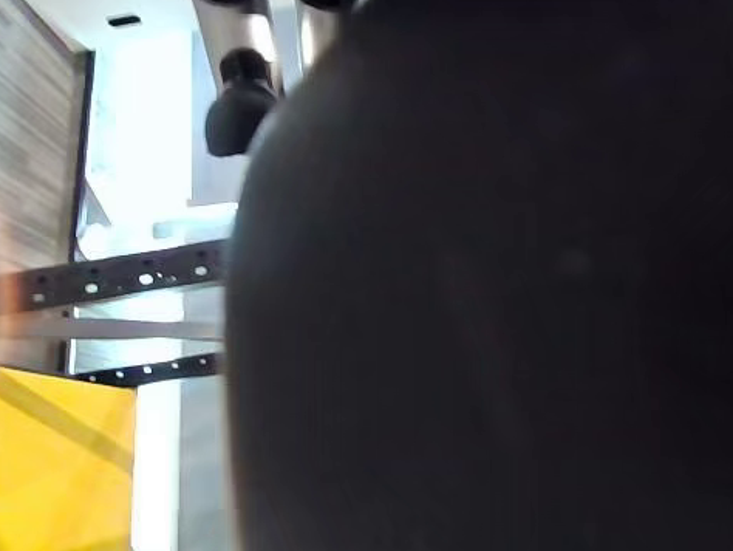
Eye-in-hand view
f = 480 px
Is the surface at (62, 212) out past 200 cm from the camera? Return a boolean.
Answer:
false
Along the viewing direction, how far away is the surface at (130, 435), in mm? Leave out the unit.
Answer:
821
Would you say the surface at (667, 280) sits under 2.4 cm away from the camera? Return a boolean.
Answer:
false
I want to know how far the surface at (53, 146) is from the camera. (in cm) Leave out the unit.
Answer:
106.3
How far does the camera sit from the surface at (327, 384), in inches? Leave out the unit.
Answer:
2.3
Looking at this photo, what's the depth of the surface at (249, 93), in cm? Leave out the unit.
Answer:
10.4
